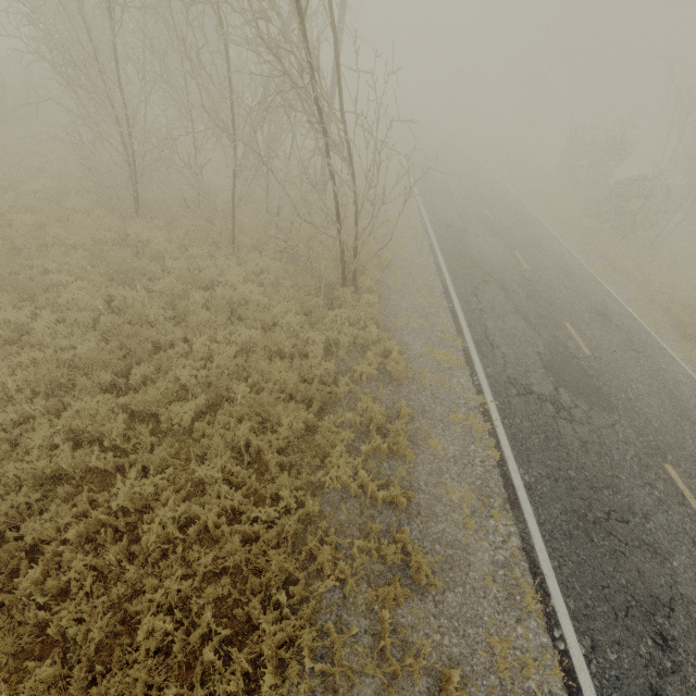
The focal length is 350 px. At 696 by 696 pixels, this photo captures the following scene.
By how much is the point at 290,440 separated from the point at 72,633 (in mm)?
3742

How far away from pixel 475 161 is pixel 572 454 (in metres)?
27.4

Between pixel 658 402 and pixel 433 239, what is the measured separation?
927 cm

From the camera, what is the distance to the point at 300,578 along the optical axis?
4.75 m

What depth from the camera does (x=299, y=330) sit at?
27.5ft

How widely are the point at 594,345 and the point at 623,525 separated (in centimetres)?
595

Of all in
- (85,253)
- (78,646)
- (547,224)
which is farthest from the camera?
(547,224)

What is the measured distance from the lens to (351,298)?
964 cm

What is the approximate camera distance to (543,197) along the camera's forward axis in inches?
941

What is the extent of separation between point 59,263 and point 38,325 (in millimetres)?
2760

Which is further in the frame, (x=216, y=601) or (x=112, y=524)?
(x=112, y=524)

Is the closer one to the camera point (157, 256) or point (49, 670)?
point (49, 670)

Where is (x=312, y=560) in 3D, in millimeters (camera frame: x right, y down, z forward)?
(-529, 3181, 5207)

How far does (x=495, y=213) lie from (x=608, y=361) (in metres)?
11.2

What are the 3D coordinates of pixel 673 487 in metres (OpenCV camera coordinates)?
(6.60, 2.83, 7.05)

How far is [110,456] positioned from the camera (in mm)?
5625

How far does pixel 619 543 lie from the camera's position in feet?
19.7

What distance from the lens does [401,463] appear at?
6.61 meters

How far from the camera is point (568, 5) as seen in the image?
109 ft

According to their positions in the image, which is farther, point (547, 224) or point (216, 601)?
point (547, 224)

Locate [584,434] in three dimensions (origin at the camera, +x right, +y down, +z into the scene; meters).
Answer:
(5.25, 1.92, 7.73)

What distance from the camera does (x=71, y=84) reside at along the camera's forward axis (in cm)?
805

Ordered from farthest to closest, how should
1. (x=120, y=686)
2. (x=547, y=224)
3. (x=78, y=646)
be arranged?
(x=547, y=224) → (x=78, y=646) → (x=120, y=686)
